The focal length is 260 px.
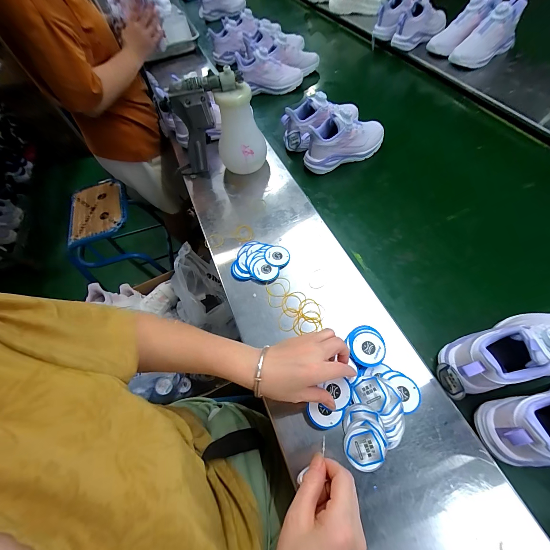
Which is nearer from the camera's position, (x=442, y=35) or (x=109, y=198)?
(x=442, y=35)

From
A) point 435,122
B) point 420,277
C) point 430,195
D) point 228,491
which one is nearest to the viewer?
point 228,491

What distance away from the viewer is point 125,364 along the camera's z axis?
0.938ft

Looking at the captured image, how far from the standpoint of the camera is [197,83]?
0.49m

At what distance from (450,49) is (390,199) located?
1.806 feet

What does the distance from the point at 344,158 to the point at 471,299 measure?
1.361 ft

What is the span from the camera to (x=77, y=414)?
20.1 centimetres

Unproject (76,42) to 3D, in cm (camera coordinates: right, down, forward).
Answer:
(-41.7, -48.9, 56.5)

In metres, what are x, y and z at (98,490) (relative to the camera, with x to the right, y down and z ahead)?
(-0.121, 0.149, 0.183)

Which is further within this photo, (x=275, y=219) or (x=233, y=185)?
(x=233, y=185)

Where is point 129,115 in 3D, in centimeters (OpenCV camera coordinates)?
(-41.6, -45.8, 76.3)

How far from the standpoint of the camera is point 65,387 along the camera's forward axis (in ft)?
0.67

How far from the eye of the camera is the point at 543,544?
10.81 inches

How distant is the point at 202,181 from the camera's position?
0.64 meters

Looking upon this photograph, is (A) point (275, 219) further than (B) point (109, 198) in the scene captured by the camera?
No

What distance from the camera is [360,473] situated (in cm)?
32.4

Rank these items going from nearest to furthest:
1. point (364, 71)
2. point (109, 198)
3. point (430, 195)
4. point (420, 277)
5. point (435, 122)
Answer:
point (420, 277)
point (430, 195)
point (435, 122)
point (364, 71)
point (109, 198)

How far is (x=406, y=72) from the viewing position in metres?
0.87

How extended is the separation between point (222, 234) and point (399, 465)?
1.566 ft

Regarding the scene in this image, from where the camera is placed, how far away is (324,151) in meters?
0.61

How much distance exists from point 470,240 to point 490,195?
0.14 m

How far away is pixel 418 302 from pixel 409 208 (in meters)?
0.22

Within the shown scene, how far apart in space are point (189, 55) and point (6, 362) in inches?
44.15
